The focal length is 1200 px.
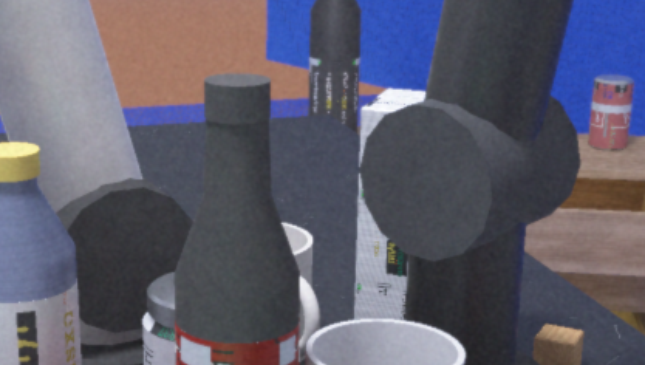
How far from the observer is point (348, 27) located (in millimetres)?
2046

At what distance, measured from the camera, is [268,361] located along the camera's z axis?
21.65 inches

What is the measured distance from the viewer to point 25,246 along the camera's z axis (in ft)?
1.970

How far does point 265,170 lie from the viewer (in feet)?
1.781

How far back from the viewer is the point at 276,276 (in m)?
0.544

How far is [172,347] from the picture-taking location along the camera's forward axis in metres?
0.643

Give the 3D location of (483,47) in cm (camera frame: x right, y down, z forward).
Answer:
(8.1, -6.8, 61.8)

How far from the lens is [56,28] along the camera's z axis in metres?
0.664

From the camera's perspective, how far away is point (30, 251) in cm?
60.1

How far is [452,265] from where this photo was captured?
65.9 centimetres
